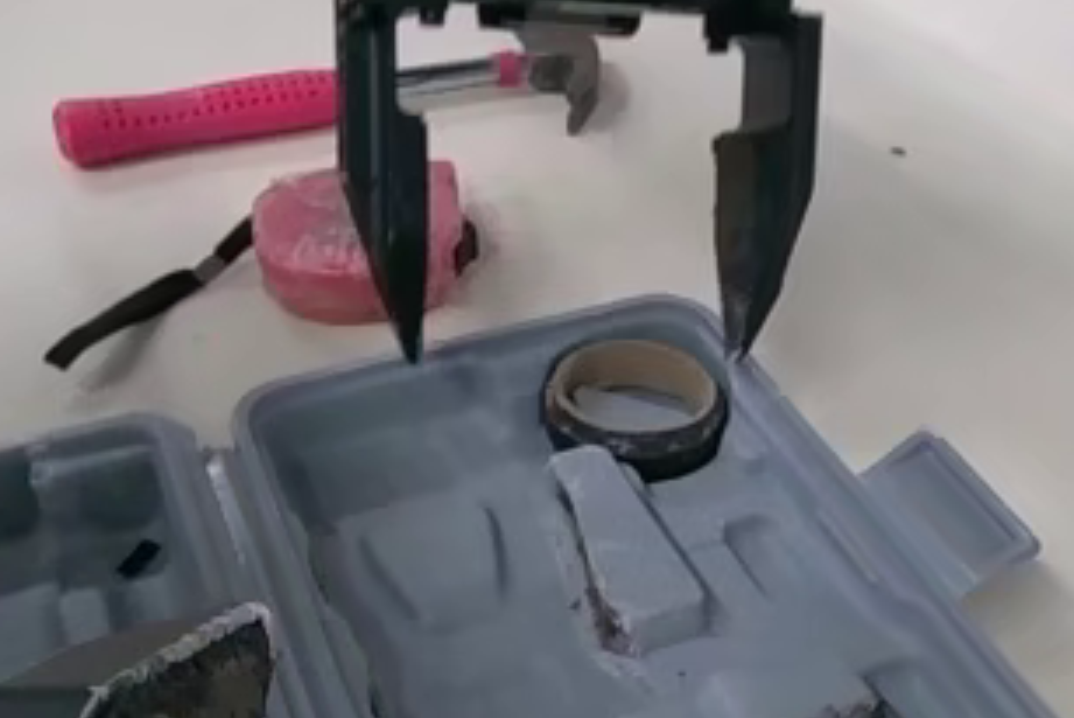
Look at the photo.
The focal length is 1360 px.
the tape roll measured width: 4 cm
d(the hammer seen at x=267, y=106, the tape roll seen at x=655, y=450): 21 cm
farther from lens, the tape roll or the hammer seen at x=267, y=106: the hammer
